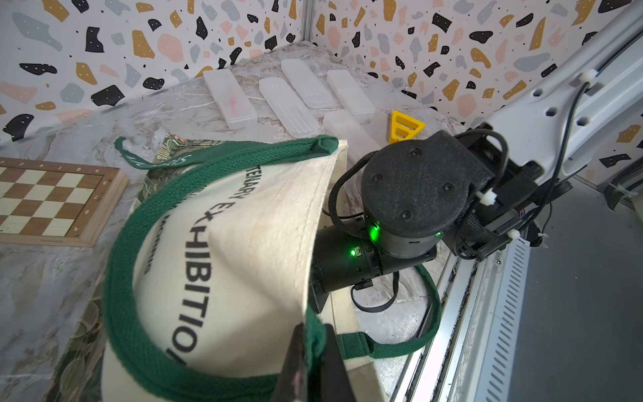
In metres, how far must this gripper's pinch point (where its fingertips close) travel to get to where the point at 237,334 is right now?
0.037

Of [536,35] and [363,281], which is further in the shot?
[536,35]

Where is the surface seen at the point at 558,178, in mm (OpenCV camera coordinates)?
(176, -21, 165)

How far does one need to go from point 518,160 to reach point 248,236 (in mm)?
201

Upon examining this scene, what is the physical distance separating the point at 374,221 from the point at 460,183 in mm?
53

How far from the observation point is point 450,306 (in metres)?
0.372

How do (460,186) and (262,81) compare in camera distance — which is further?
(262,81)

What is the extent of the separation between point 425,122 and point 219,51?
2.011 ft

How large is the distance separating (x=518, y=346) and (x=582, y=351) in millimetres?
117

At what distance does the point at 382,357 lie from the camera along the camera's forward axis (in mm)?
302

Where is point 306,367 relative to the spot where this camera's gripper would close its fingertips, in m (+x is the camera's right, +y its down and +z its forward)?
(-0.004, -0.003, -0.023)

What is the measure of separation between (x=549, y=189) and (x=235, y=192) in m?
0.227

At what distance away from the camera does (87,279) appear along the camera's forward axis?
0.982 feet

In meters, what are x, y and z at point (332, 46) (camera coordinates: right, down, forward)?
(0.053, -0.563, 0.832)

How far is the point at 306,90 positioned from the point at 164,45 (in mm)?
345

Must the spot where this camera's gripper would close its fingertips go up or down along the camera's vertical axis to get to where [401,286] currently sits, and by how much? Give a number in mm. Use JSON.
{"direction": "down", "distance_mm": 68}

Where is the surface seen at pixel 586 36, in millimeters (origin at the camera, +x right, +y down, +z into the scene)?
(574, -348, 485)

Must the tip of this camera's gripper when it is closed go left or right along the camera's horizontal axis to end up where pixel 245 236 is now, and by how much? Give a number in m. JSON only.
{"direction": "left", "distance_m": 0.036}

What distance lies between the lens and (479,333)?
1.167ft

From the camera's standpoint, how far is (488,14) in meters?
0.559

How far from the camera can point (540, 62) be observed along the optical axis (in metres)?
0.545

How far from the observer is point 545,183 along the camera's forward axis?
0.558 feet

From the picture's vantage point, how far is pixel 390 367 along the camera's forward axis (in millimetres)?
307

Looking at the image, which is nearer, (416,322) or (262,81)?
(416,322)

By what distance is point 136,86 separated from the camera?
528 millimetres

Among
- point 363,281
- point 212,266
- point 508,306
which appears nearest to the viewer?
point 212,266

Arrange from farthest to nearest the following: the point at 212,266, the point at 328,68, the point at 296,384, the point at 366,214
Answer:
the point at 328,68, the point at 366,214, the point at 212,266, the point at 296,384
